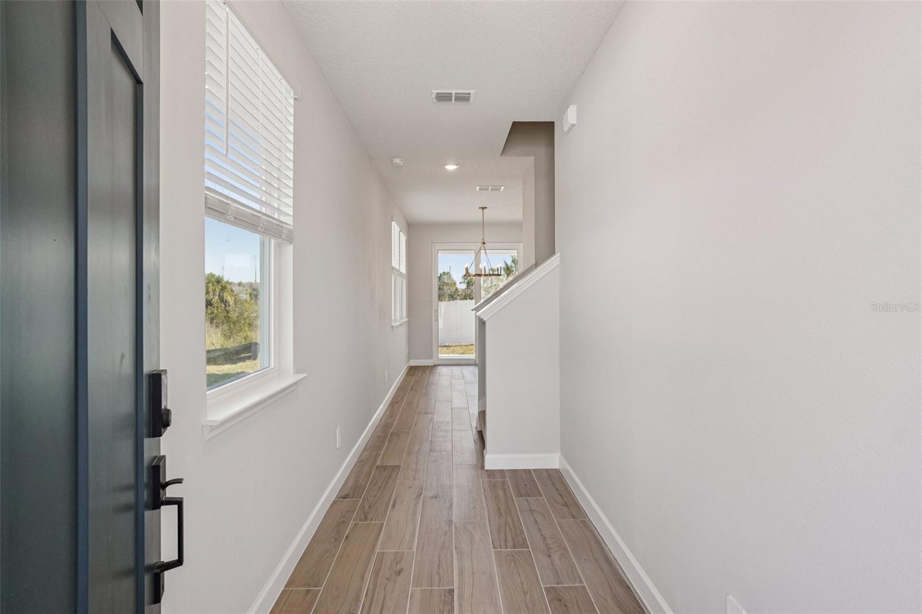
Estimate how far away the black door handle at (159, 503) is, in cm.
111.2
